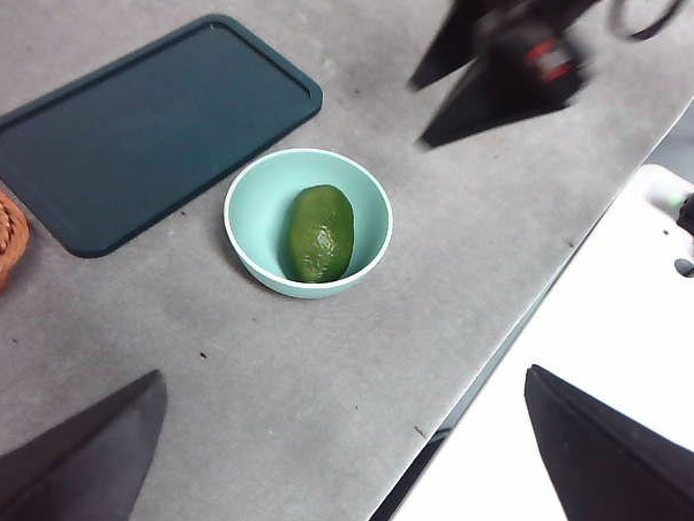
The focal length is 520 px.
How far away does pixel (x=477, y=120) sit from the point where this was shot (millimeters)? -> Approx. 292 mm.
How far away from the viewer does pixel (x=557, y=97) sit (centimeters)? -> Approx. 28 cm.
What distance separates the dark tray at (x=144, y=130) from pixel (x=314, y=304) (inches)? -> Approx. 9 in.
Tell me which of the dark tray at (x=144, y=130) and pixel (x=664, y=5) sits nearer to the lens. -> The dark tray at (x=144, y=130).
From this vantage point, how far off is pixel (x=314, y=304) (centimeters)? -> Approx. 40 cm.
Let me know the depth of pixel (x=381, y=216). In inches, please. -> Approx. 16 in.
